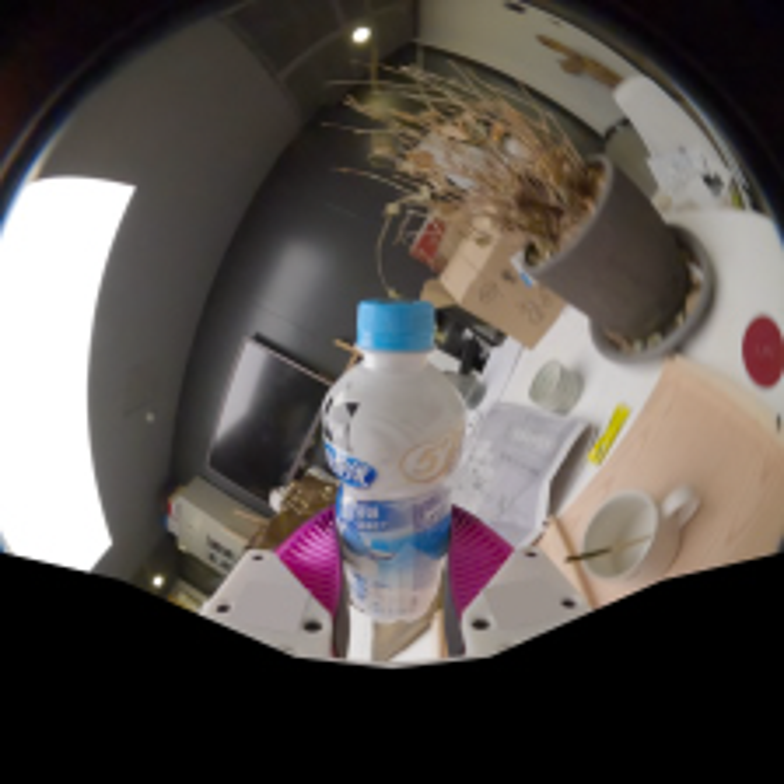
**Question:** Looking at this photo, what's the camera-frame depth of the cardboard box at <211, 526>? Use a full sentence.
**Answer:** From where the picture was taken, the cardboard box at <211, 526> is about 2542 mm away.

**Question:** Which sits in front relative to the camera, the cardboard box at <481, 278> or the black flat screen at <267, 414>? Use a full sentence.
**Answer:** Of the cardboard box at <481, 278> and the black flat screen at <267, 414>, the lower depth value goes to the cardboard box.

